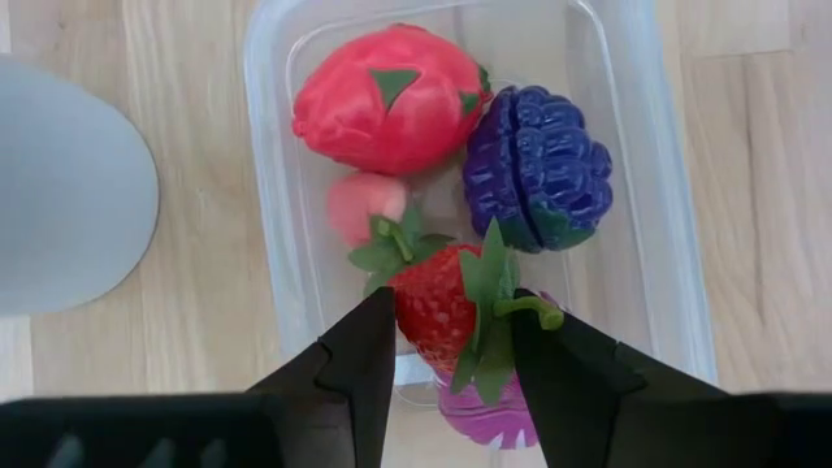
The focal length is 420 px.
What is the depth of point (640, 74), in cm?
17.8
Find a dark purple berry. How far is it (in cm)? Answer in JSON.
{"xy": [536, 168], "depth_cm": 13.0}
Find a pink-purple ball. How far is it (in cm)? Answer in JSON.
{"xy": [482, 420], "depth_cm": 12.1}
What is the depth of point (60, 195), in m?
0.129
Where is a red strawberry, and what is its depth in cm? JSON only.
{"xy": [442, 306], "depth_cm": 10.3}
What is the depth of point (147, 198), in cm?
17.0
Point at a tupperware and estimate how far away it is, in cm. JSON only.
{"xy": [662, 195], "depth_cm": 17.6}
